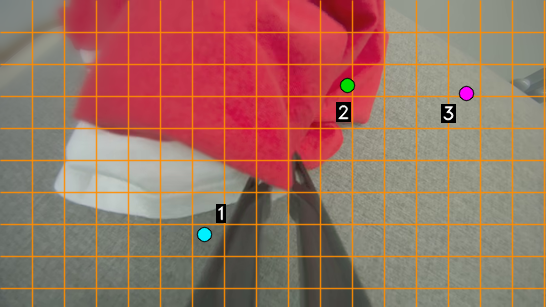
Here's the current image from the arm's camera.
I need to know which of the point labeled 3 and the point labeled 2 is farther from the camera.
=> the point labeled 3
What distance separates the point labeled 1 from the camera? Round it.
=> 0.10 meters
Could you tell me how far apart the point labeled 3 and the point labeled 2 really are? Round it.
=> 0.14 meters
